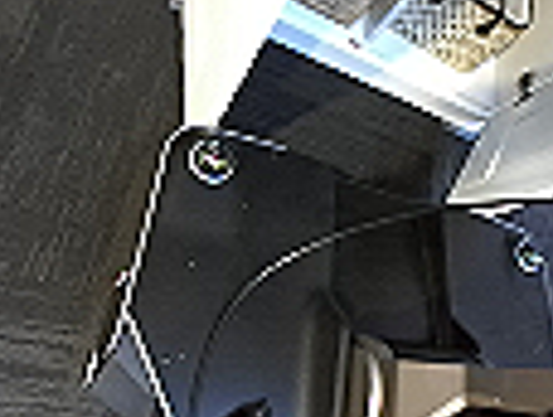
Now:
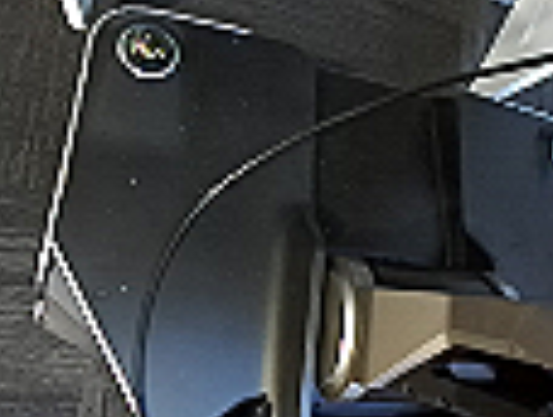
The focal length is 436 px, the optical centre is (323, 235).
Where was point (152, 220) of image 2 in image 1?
[208, 298]
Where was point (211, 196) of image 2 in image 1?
[256, 281]
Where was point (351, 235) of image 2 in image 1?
[360, 318]
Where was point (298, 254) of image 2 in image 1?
[325, 332]
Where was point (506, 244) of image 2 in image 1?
[484, 332]
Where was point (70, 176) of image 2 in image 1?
[145, 258]
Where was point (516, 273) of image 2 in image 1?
[494, 354]
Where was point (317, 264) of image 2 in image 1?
[344, 339]
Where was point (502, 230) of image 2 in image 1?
[480, 319]
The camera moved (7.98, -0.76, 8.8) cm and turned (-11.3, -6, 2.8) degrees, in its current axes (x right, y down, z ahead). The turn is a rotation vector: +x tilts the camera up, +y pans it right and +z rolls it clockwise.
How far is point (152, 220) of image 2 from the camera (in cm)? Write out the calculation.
Same point in image 1: (208, 298)
Lens distortion: small
Without the rotation = (208, 298) rotated by (11.3, 6, -2.8) degrees = (258, 215)
Disparity in x = 258 - 152 = 106 px
Pixels from centre = 258 - 323 = -65 px
Depth = (focal length × move right - pixels from centre × move ahead) / disparity = (436 × 7.98 - (-65) × 8.8) / 106 = (3479.28 - (-572)) / 106 = 4051.28 / 106 = 38.2 cm
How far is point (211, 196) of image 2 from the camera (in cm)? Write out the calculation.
Same point in image 1: (256, 281)
Lens distortion: small
Without the rotation = (256, 281) rotated by (11.3, 6, -2.8) degrees = (303, 197)
Disparity in x = 303 - 211 = 92 px
Pixels from centre = 303 - 323 = -20 px
Depth = (focal length × move right - pixels from centre × move ahead) / disparity = (436 × 7.98 - (-20) × 8.8) / 92 = (3479.28 - (-176)) / 92 = 3655.28 / 92 = 39.7 cm
